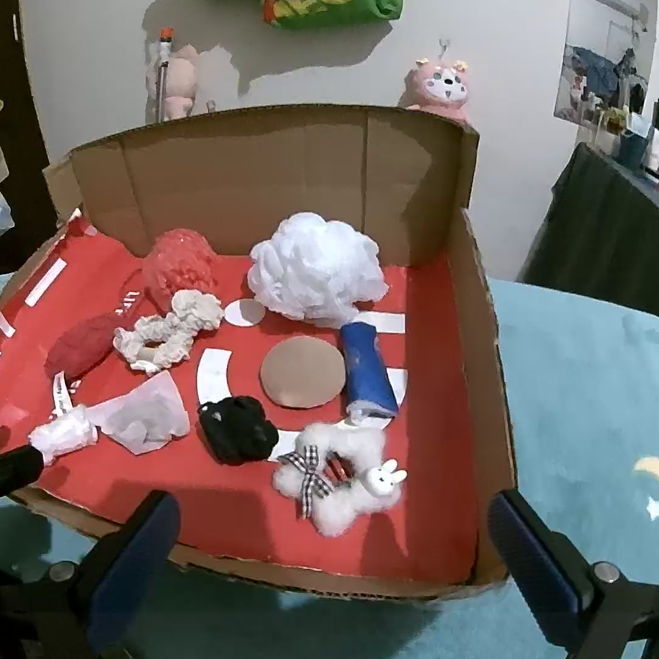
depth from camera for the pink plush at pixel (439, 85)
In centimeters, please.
67
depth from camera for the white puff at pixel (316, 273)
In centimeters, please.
22
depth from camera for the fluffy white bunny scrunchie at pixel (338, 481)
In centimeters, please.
18
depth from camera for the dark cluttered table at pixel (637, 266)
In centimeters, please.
56
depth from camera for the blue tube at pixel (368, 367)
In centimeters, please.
22
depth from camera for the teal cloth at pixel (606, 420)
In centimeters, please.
22
